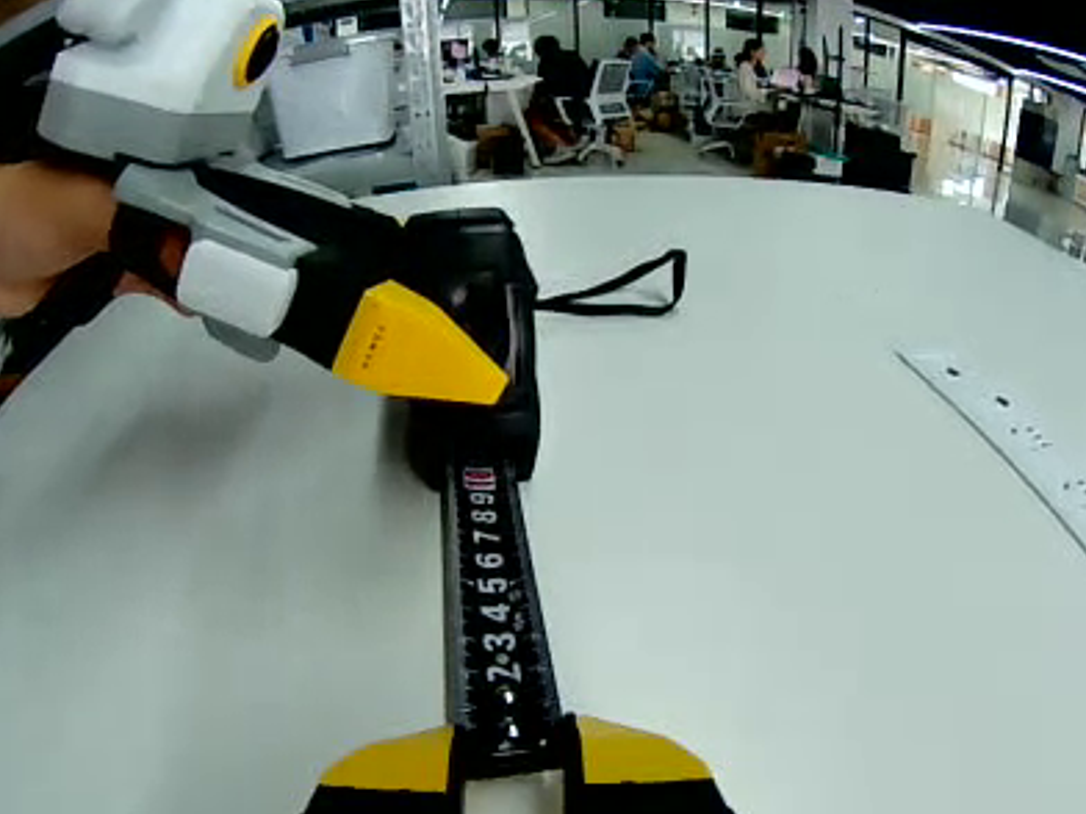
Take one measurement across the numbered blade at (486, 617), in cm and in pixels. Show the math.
Real size ~ 2.3 cm
Edge pixels: (448, 619), (542, 615)
Apparent size = sqrt((542 - 448)**2 + (619 - 615)**2) = 94 px
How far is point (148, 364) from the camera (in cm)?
30.7
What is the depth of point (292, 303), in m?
0.15
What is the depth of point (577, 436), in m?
0.23
